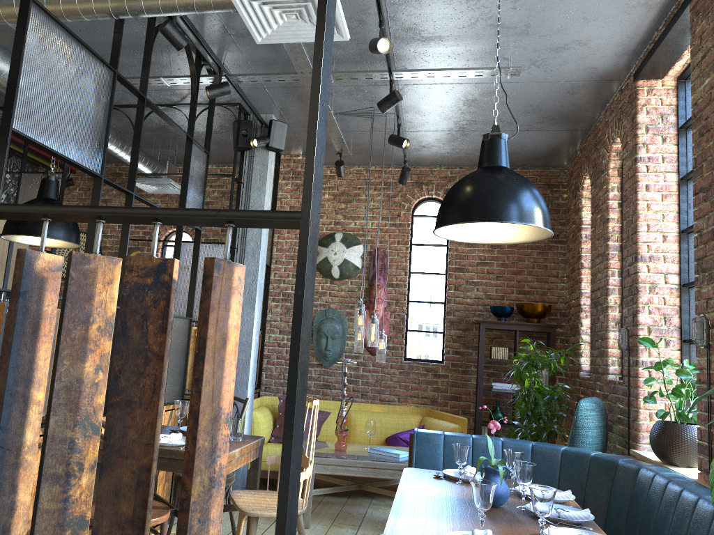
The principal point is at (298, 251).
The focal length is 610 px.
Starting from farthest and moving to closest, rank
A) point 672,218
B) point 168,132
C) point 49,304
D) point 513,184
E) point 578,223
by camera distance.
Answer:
point 168,132 > point 578,223 > point 672,218 > point 513,184 > point 49,304

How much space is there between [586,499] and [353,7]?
311cm

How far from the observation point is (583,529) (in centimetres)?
241

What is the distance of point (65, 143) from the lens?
116 inches

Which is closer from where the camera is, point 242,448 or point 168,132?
point 242,448

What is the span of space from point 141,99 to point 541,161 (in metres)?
4.28

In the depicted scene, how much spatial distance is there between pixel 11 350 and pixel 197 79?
13.1 feet

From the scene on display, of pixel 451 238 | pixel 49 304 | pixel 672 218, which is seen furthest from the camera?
pixel 672 218

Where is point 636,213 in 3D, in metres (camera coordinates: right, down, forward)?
(2.19, -0.25, 3.98)

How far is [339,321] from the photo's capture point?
652cm

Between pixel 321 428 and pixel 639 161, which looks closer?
pixel 639 161

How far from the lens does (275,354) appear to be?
6.34 metres

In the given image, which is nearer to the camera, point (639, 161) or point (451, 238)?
point (451, 238)

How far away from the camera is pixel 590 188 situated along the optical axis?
5199mm

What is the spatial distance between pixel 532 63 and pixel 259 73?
6.23 feet

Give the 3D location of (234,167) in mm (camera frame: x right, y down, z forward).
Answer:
(-548, -719, 5243)

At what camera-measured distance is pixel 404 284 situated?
256 inches

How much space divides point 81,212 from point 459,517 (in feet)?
7.40

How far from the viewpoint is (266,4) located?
3.01m

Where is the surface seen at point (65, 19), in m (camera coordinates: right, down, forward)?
(-1.27, -1.26, 3.33)

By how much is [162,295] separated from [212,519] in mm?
245

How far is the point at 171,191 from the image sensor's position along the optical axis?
22.5 ft

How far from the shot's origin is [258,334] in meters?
5.37
